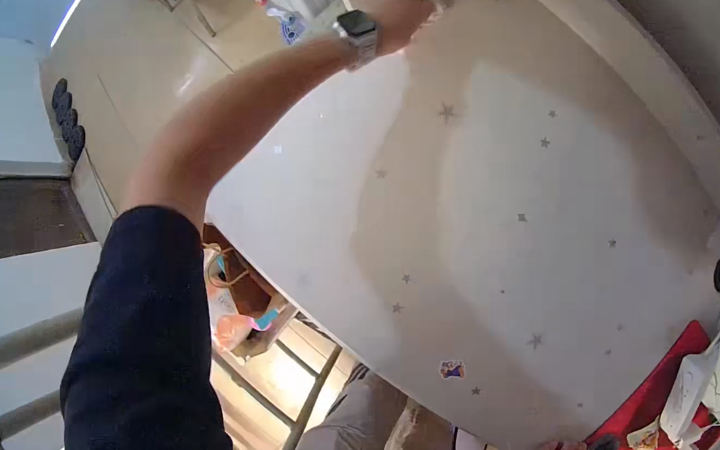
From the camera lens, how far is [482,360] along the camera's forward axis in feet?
1.404

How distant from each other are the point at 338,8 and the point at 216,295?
1.950 feet

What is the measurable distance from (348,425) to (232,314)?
33.5 centimetres

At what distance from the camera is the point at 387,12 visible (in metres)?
0.334

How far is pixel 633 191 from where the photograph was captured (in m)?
0.365

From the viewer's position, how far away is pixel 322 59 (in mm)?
282

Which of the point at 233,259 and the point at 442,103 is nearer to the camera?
the point at 442,103

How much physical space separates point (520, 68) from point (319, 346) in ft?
3.973

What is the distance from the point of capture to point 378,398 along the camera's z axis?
80.1 centimetres

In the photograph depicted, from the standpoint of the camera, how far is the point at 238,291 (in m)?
0.517

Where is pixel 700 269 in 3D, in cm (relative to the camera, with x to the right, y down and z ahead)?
(57.2, 8.2, 34.9)

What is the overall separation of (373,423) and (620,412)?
53.4 cm

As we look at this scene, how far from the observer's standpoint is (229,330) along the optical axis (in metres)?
0.654

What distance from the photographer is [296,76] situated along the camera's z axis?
0.279 metres

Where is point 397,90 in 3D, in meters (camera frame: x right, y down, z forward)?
(0.044, -0.177, 0.419)

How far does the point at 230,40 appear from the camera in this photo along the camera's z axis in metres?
1.538

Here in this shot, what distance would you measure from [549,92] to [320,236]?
373 mm

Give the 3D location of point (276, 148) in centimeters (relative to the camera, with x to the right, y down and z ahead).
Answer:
(-12.1, -10.6, 46.1)

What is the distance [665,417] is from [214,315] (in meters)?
0.940
